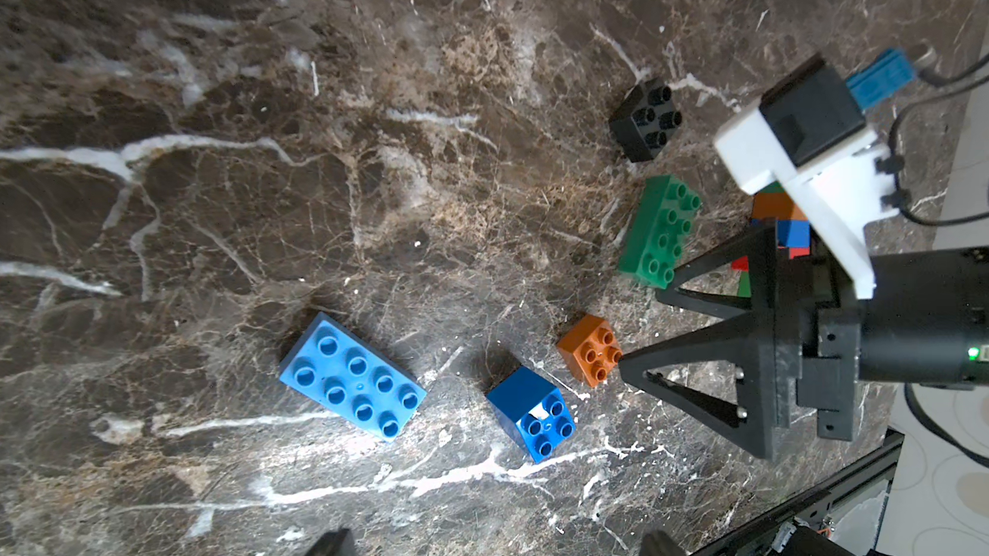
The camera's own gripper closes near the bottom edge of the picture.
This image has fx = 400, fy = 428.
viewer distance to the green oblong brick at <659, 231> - 26.5 centimetres
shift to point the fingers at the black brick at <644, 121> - right 8.9 centimetres; up 8.2 centimetres
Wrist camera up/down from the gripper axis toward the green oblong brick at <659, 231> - up
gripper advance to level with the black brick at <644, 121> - 19.8 centimetres
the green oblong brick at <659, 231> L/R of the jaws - right
